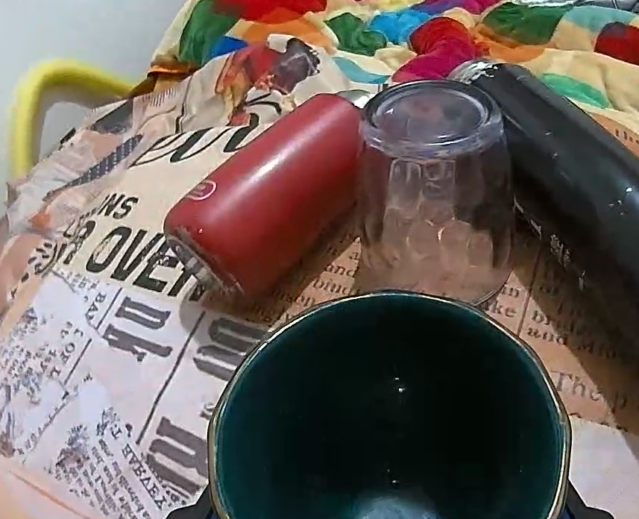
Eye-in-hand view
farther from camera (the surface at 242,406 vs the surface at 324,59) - The surface at 324,59.
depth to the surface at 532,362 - 8.6 cm.
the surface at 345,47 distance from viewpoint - 64.5 cm.
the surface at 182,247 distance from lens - 20.1 cm.
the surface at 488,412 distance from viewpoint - 10.0 cm.
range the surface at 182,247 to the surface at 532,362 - 15.8 cm.
